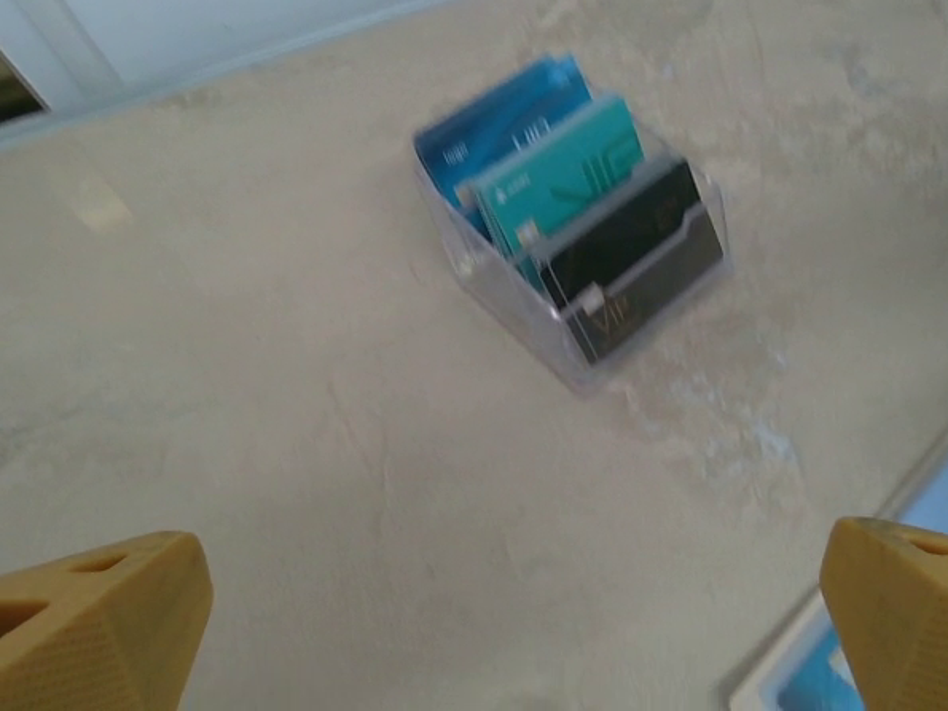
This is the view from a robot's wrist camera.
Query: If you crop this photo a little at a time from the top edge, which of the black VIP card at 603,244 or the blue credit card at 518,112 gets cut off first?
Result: the blue credit card
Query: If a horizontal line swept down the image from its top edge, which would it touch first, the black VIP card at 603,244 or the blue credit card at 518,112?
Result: the blue credit card
